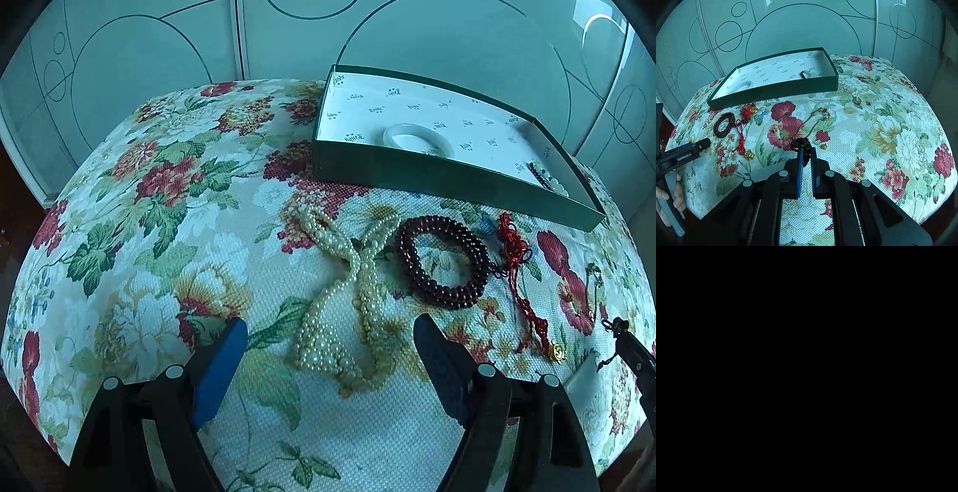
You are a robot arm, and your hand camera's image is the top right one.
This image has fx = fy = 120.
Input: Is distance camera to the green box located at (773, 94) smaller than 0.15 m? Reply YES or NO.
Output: NO.
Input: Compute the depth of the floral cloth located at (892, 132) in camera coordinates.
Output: I'd say 0.151 m.
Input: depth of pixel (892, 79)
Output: Approximately 0.245 m.
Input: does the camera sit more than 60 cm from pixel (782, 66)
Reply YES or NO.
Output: NO.
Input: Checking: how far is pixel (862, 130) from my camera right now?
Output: I'd say 0.161 m.
